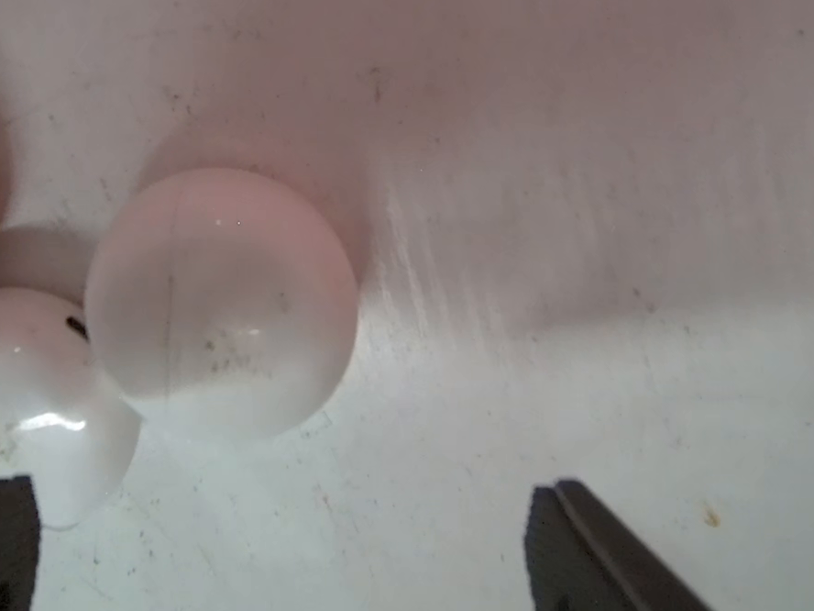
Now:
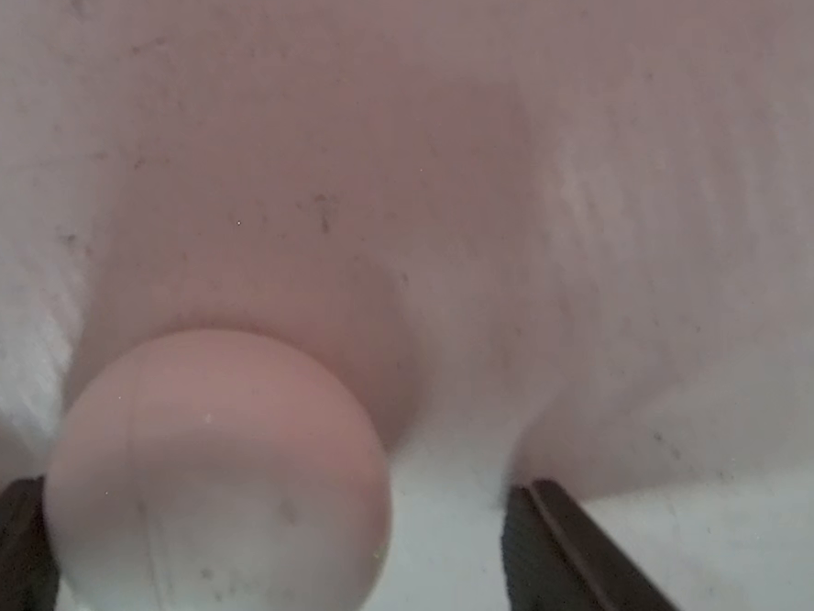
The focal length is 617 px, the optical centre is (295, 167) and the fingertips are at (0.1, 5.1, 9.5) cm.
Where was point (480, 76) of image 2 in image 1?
out of view
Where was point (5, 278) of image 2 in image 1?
[119, 128]
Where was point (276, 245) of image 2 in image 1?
[337, 109]
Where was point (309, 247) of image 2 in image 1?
[363, 111]
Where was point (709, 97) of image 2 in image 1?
[678, 2]
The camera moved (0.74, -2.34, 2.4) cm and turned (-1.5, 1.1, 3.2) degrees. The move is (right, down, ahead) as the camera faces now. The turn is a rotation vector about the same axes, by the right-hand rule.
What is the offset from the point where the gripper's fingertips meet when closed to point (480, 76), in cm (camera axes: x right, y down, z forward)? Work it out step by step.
In image 1: out of view, so can't triangulate
Depth by eye ≈ 7.8 cm
Right of the camera = (x - centre x) * depth / focal length = (480 - 295) * 7.8 / 617 = 2.3 cm
Down from the camera = (y - centre y) * depth / focal length = (76 - 167) * 7.8 / 617 = -1.2 cm
Offset = (right, down, depth) - fingertips = (2.3, -1.2, 7.8) - (0.1, 5.1, 9.5) = (2.2, -6.3, -1.7) cm
Between the fingers? no
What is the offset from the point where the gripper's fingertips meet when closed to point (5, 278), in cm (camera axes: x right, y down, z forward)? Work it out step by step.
In image 1: (119, 128)
Lens distortion: small
Corrected for the turn = (119, 128) rotated by (1.5, -1.1, -3.2) degrees = (103, 122)
Disparity in y = 122 - 278 = -156 px
Pixels from centre = 122 - 167 = -45 px
Depth = (focal length * move down - pixels from centre * move ahead) / disparity = (617 * (-2.34) - (-45) * 2.4) / (-156) = (-1443.78 - (-108)) / (-156) = -1335.78 / (-156) = 8.6 cm
Right of the camera = (x - centre x) * depth / focal length = (5 - 295) * 8.6 / 617 = -4.0 cm
Down from the camera = (y - centre y) * depth / focal length = (278 - 167) * 8.6 / 617 = 1.5 cm
Offset = (right, down, depth) - fingertips = (-4.0, 1.5, 8.6) - (0.1, 5.1, 9.5) = (-4.1, -3.6, -0.9) cm
Between the fingers? no
